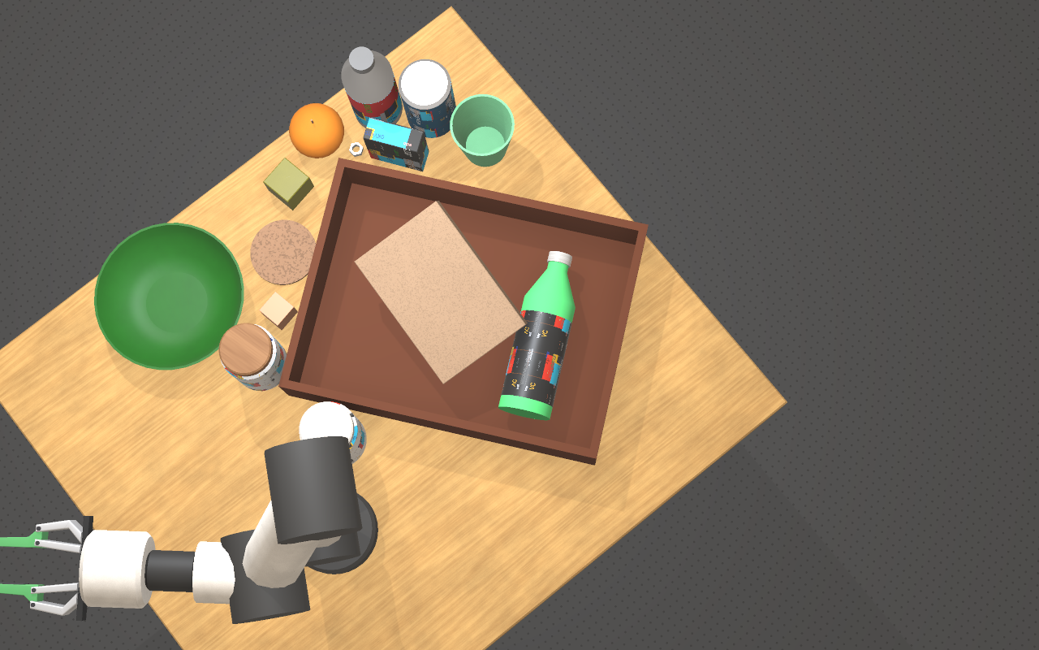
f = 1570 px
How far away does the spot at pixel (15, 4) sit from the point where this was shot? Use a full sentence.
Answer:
The distance between the lens and the spot at pixel (15, 4) is 2.86 m.
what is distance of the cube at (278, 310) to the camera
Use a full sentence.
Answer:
The scene depth at the cube at (278, 310) is 1.99 m.
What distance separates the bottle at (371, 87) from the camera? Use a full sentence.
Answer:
In camera coordinates, the bottle at (371, 87) has a depth of 1.93 m.
